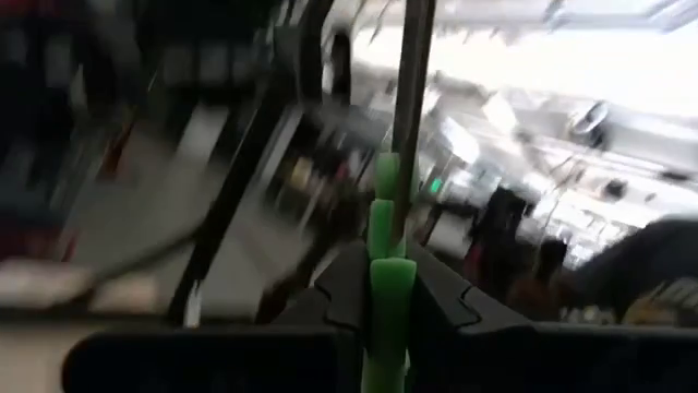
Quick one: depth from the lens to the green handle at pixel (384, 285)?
Approx. 8.0 cm.
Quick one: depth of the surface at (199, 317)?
Approx. 71.7 cm.
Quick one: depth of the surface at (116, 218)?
Approx. 287.9 cm.
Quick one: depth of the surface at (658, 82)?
Approx. 345.7 cm.
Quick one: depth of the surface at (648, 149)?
Approx. 424.1 cm.
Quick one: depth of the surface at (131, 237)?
Approx. 272.9 cm.
